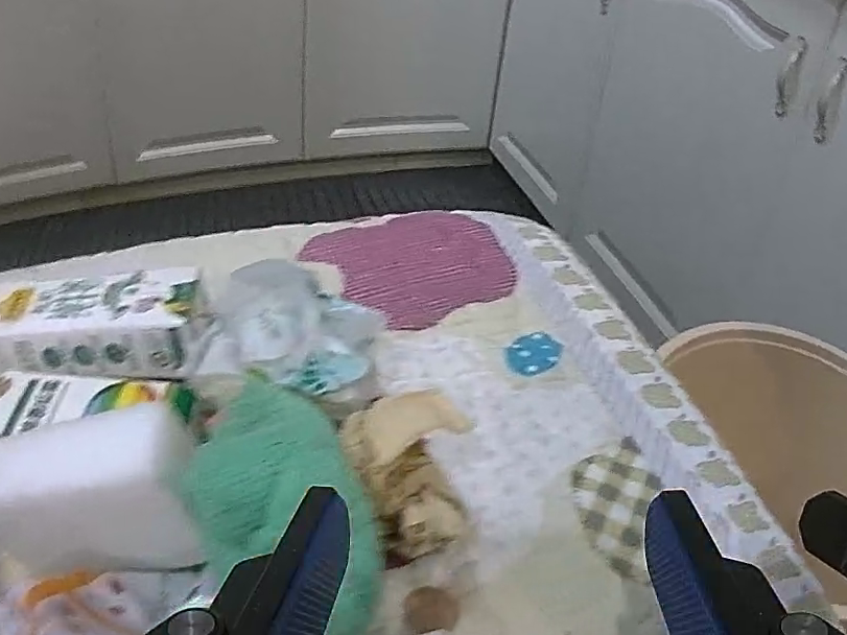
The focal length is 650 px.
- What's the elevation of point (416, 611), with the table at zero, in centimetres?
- 0.0 cm
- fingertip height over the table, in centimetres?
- 10.6 cm
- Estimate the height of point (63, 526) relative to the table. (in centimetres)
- 4.7 cm
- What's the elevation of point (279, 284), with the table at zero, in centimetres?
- 6.1 cm
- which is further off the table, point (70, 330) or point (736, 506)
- Point (70, 330)
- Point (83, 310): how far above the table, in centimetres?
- 3.9 cm
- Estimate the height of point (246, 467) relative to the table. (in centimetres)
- 7.6 cm
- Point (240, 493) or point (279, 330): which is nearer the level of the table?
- Point (279, 330)
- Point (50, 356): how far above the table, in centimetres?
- 2.5 cm
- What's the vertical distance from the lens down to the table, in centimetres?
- 21.7 cm
